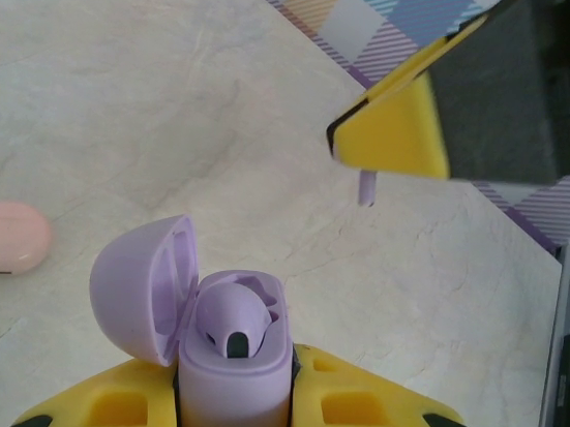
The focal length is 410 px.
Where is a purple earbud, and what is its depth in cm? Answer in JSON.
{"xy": [233, 316], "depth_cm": 6.8}
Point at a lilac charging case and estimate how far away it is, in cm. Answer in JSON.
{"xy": [231, 341], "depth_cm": 6.6}
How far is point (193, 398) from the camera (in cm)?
6.6
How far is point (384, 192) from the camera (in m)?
0.481
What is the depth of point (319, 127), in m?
0.506
